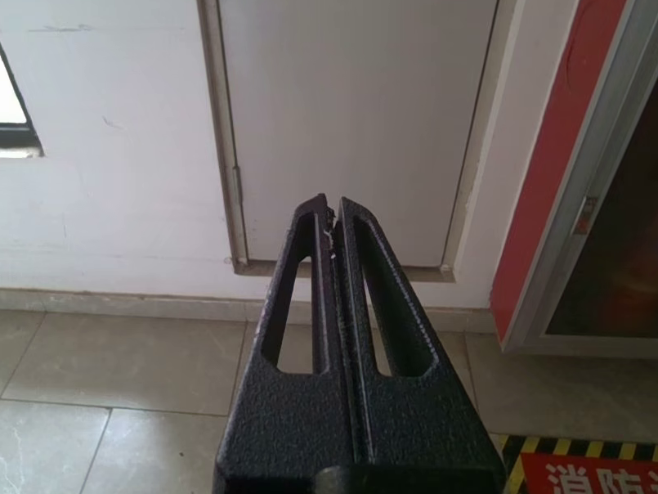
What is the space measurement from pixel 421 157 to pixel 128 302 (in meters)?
0.888

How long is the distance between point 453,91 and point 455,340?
69.5 cm

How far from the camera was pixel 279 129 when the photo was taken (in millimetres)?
1135

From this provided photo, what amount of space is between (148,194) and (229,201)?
0.190 meters

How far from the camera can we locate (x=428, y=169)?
119.3cm

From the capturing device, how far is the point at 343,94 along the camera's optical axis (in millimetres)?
1078

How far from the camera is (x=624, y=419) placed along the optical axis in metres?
1.310

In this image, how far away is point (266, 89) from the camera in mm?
1074

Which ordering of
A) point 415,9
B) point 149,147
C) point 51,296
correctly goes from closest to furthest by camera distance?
point 415,9
point 149,147
point 51,296

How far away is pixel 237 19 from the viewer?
980 millimetres

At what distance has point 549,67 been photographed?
99.4 centimetres

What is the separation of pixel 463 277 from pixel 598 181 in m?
0.480

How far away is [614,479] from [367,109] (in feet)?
3.147

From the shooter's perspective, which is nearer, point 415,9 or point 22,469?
point 415,9

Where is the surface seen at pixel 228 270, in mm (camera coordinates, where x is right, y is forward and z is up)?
(-266, 1385, -60)

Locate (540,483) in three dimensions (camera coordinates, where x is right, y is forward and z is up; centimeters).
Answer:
(45.6, 120.1, -51.3)

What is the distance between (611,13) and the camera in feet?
2.638

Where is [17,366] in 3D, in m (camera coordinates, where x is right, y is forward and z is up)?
(-0.841, 1.376, -0.324)

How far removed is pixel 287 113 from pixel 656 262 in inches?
30.67

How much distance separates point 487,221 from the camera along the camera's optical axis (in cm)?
123.9

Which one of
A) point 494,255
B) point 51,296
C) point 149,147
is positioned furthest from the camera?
point 51,296

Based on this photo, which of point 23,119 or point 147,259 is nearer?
point 23,119

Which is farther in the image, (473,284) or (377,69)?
(473,284)
